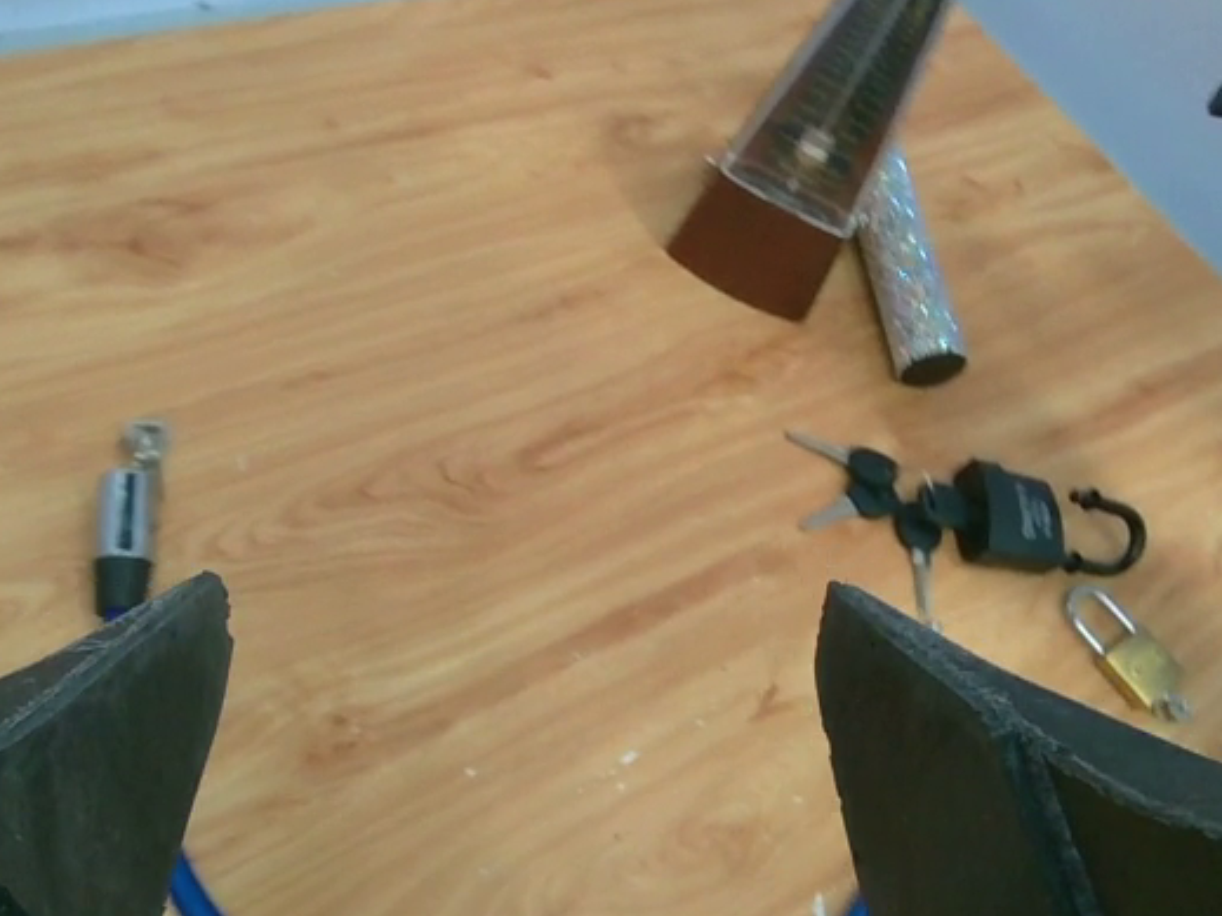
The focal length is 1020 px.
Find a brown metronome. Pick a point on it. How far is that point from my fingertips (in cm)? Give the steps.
Where the fingertips would meet: at (519, 602), depth ≈ 14.9 cm
Brown metronome: at (771, 220), depth ≈ 55.5 cm
Forward = object depth - fingertip depth = 55.5 - 14.9 = 40.6 cm
Right of the fingertips ≈ 13.3 cm
Down from the fingertips ≈ -16.1 cm
Straight-line distance = √(forward² + right² + down²) = √(40.6² + 13.3² + (-16.1)²) = 45.7 cm
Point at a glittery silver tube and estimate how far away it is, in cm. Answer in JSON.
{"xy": [902, 271], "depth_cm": 59.2}
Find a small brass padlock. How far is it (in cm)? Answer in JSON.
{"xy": [1138, 662], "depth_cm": 52.7}
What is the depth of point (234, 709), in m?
0.42
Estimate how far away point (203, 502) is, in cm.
45.8
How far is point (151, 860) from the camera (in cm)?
11.8
